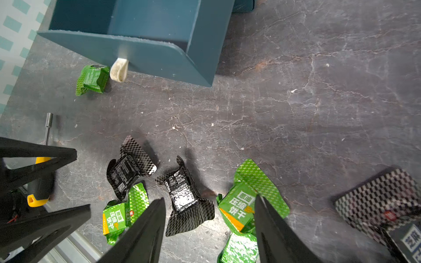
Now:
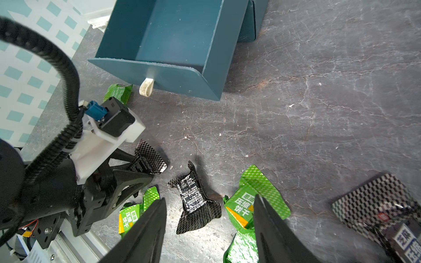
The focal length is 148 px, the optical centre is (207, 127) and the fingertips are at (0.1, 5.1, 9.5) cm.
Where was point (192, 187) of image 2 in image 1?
[181, 185]
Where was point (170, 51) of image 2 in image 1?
[150, 23]
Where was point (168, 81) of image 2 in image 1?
[146, 62]
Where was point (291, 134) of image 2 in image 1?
[293, 124]
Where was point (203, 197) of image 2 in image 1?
[194, 196]
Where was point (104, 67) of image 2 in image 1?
[62, 42]
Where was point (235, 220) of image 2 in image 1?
[230, 223]
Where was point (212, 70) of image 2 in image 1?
[200, 47]
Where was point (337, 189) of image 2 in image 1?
[340, 185]
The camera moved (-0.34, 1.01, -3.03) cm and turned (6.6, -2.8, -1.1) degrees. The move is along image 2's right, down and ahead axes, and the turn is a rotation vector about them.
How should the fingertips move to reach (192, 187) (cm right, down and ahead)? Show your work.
In image 1: (181, 185)
Lens distortion: small
Corrected for the turn = (181, 185) rotated by (-6.6, 2.8, 1.1) degrees = (186, 205)
Disparity in y = 205 - 187 = 18 px
Pixels from centre = 205 - 127 = 78 px
Depth = (focal length · move down - pixels from centre · move ahead) / disparity = (148 · 1.01 - 78 · (-3.03)) / 18 = (149.48 - (-236.34)) / 18 = 385.82 / 18 = 21.4 cm
Right of the camera ≈ -2.2 cm
Down from the camera ≈ 8.2 cm
Offset = (right, down, depth) - fingertips = (-2.2, 8.2, 21.4) - (0.1, 5.1, 9.5) = (-2.3, 3.1, 11.9) cm
Would the fingertips close on that exact spot? no
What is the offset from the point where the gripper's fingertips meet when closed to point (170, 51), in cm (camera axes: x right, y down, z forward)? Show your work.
In image 1: (150, 23)
Lens distortion: small
Corrected for the turn = (150, 23) rotated by (-6.6, 2.8, 1.1) degrees = (163, 47)
Disparity in x = 163 - 170 = -7 px, too small to triangulate
Depth by eye ≈ 23.4 cm
Right of the camera ≈ -5.8 cm
Down from the camera ≈ -11.2 cm
Offset = (right, down, depth) - fingertips = (-5.8, -11.2, 23.4) - (0.1, 5.1, 9.5) = (-5.9, -16.3, 13.9) cm
Would the fingertips close on that exact spot? no
